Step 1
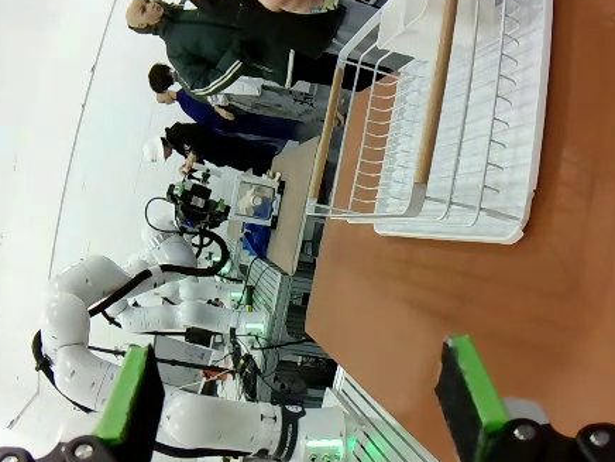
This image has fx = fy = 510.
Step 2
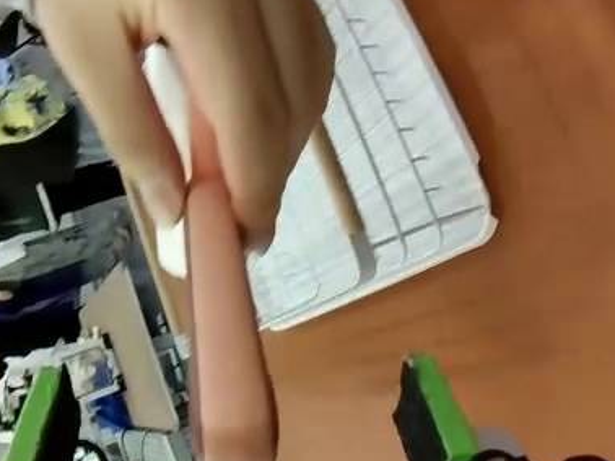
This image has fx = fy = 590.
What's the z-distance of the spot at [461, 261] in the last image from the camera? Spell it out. forty-nine centimetres
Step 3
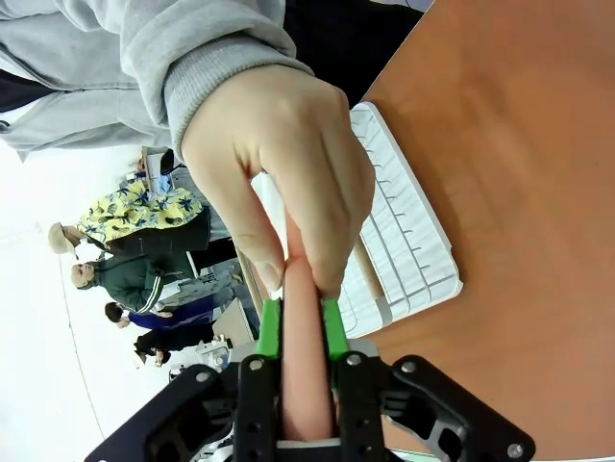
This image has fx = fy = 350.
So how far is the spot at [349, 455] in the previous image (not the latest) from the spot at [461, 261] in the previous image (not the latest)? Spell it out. thirty-four centimetres
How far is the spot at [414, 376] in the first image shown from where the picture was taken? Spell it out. sixty-eight centimetres
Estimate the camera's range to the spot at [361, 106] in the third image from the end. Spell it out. one hundred fifteen centimetres
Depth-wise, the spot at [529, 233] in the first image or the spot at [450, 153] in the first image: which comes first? the spot at [529, 233] in the first image
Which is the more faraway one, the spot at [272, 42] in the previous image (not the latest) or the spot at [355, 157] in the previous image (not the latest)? the spot at [355, 157] in the previous image (not the latest)
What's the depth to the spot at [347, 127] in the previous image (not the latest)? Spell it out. fifty-seven centimetres
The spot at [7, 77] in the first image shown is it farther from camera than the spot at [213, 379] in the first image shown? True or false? true
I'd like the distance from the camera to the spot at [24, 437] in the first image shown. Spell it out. three hundred eighty-two centimetres
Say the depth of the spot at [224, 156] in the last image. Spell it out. seventeen centimetres
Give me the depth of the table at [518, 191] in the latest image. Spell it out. thirty-three centimetres
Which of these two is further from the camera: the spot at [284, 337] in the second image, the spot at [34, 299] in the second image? the spot at [34, 299] in the second image
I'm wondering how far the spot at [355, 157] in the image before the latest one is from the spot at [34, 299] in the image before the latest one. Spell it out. three hundred ninety-two centimetres
